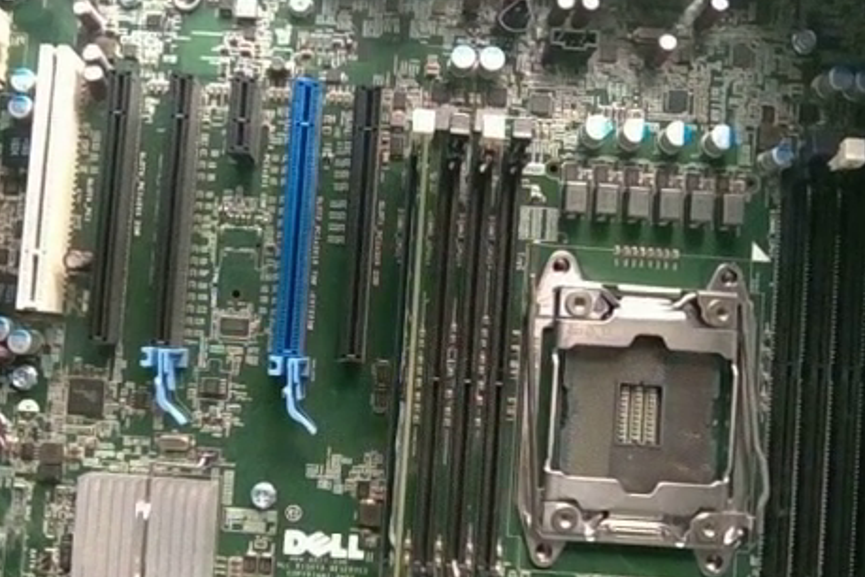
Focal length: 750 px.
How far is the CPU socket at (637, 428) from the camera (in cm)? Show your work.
Actual size ≈ 8.4 cm
Edges: (633, 544), (644, 288)
Size in pixels = √((644 − 633)² + (544 − 288)²) = 256 px
Depth = focal length × actual size ÷ size in pixels = 750 × 8.4 ÷ 256 = 24.6 cm
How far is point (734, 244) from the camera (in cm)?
24.8
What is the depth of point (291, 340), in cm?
24.0
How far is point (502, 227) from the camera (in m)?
0.246
